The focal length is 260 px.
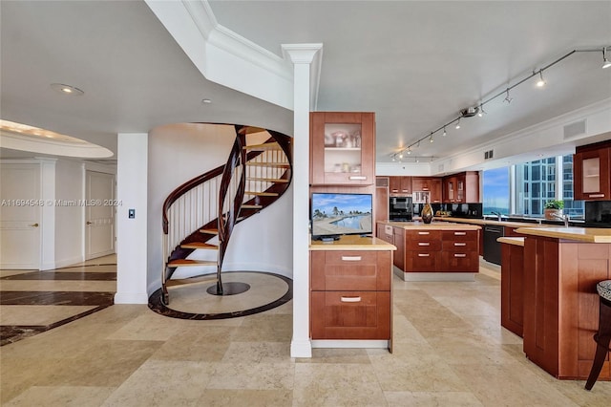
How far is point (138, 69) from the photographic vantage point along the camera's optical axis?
1.89m

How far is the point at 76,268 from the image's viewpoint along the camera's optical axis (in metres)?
5.22

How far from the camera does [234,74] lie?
219 cm

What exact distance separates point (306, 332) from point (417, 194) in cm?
647

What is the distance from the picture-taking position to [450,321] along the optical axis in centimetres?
285

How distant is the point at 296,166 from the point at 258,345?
1632 millimetres

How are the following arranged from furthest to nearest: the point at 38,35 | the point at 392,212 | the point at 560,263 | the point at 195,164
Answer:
the point at 392,212 → the point at 195,164 → the point at 560,263 → the point at 38,35

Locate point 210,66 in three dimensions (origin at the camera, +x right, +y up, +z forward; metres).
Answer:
(-0.74, 1.07, 2.05)

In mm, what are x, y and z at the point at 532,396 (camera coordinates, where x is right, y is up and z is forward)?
(1488, -1268, 1719)

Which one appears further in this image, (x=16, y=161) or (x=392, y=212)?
(x=392, y=212)

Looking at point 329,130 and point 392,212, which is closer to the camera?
point 329,130

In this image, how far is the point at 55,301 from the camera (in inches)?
137

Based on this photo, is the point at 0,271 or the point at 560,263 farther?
the point at 0,271

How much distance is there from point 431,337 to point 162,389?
229 centimetres

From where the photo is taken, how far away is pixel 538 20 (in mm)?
1842

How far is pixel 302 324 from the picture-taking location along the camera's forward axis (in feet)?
7.27

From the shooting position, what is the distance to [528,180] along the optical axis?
18.7ft

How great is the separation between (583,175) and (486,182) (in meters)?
2.71

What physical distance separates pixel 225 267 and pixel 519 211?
255 inches

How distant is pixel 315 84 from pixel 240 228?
321 cm

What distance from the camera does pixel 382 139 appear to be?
5.15m

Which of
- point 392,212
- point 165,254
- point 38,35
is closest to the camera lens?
point 38,35

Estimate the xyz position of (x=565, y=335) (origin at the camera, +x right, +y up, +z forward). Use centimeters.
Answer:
(186, -94, 187)
